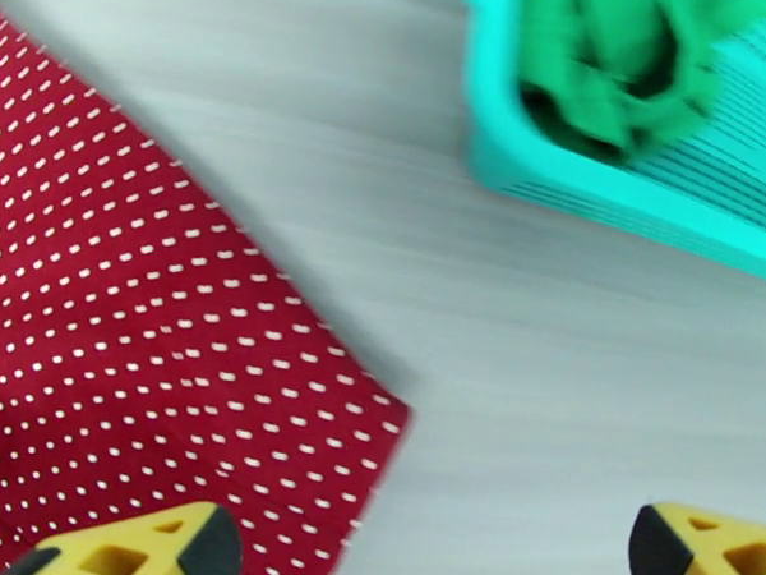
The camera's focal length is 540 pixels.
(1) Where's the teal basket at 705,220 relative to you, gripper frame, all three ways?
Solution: The move is 10.1 cm to the right, 1.5 cm up and 12.3 cm forward.
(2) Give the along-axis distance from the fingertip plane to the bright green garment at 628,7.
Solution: Estimated 23.4 cm.
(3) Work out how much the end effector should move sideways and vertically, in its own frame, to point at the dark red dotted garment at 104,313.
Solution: To center the dark red dotted garment at 104,313 on the tool axis, the gripper moves 15.2 cm to the left and 2.3 cm down.
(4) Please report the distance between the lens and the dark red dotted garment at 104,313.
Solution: 20.2 cm or so.
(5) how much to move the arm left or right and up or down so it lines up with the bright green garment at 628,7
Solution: Go 10.0 cm to the right and 9.8 cm up.
